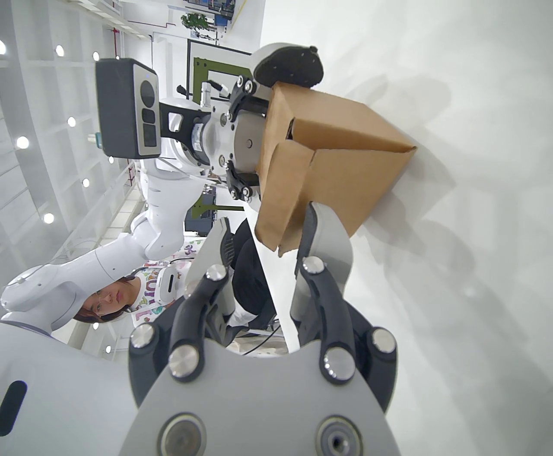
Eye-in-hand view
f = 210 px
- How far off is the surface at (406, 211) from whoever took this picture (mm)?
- Roughly 136 millimeters.
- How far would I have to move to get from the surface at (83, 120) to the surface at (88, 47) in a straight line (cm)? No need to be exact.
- That's roughly 155 centimeters.
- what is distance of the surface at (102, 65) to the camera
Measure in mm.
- It's 119 millimeters away.
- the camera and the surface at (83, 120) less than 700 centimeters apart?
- yes
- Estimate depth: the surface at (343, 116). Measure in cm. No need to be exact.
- 12 centimeters from the camera.
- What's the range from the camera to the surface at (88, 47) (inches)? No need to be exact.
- Looks like 158 inches.
